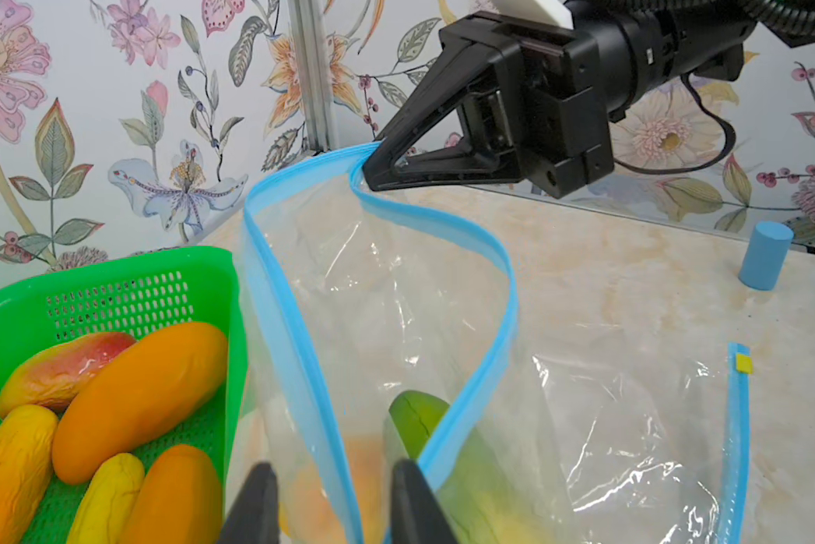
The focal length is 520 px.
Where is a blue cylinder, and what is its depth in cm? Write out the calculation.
Position in the image: (767, 252)
Edges: (753, 287), (777, 222)
Span in pixels = √((777 - 753)² + (287 - 222)²) = 69 px
Real span ≈ 6.4 cm
Depth = focal length × real span / span in pixels = 520 × 6.4 / 69 = 48.2 cm
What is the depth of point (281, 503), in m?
0.249
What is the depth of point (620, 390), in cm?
44.1
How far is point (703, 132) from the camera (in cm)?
62.7
